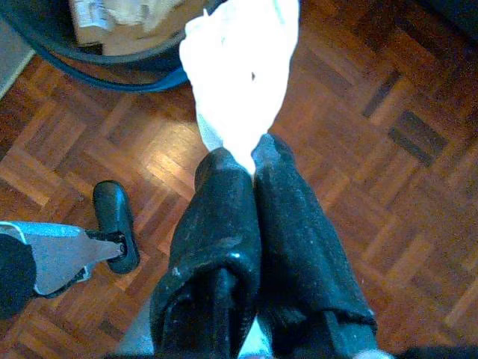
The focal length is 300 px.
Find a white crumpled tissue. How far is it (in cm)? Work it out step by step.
Pixel: (240, 68)
Opposite edges: (183, 67), (285, 90)
Size in pixels = √((285 − 183)² + (90 − 67)²) = 105 px
Actual size ≈ 3.3 cm
Distance = focal length × actual size ÷ size in pixels = 300 × 3.3 ÷ 105 = 9.4 cm
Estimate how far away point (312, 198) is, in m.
0.067
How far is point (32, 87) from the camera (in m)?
0.628
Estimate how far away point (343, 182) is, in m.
0.636
